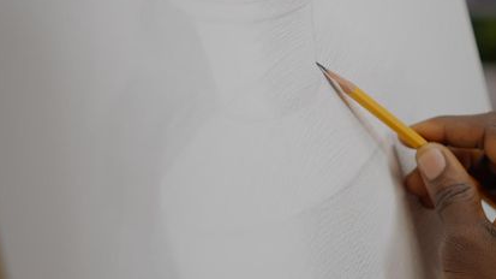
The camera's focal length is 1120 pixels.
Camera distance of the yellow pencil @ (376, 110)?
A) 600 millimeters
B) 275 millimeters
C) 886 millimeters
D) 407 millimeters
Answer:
A) 600 millimeters
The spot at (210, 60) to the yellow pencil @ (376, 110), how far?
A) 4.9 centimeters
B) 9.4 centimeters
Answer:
B) 9.4 centimeters
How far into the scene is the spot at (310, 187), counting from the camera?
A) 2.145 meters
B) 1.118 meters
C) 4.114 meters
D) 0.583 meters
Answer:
D) 0.583 meters
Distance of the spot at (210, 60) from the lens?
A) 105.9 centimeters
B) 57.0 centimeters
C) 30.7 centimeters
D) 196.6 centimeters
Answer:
B) 57.0 centimeters
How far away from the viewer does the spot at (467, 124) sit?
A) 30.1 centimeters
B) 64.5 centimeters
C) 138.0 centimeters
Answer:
B) 64.5 centimeters
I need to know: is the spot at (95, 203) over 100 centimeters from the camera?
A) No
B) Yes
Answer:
A) No
